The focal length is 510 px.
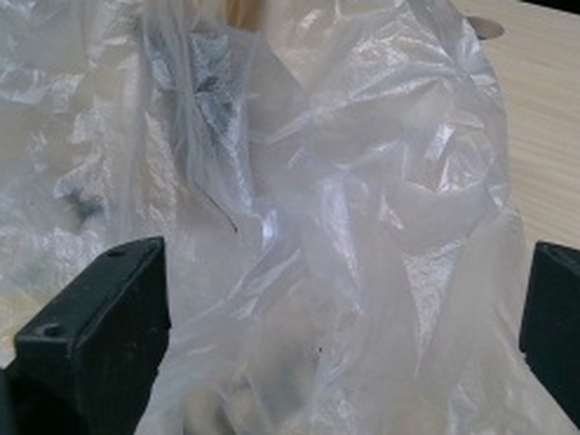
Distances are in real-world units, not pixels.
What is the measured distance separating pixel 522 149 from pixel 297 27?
18.2 cm

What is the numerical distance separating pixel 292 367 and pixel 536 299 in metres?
0.099

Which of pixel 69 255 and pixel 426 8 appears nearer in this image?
pixel 69 255

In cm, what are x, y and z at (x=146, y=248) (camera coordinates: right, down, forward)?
(-2.6, 0.6, 9.3)

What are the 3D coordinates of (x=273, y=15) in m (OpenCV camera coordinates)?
(-0.007, -0.087, 0.222)

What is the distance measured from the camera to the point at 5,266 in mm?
201

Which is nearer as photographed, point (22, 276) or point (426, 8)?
point (22, 276)

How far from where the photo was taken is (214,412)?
0.592ft

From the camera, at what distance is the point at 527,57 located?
41.5 centimetres

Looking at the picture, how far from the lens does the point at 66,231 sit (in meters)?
0.202

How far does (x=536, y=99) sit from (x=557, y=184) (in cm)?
9.8

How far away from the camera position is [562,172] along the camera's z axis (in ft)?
1.010

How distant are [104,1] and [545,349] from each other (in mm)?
188

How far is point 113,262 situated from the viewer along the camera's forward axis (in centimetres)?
8.9

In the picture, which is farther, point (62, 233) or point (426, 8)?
point (426, 8)

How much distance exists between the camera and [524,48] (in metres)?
0.429

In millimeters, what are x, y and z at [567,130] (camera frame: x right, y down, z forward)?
(185, -58, 339)

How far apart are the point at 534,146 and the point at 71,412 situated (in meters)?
0.328

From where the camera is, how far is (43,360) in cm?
6.5

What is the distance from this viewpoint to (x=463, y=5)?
19.51 inches
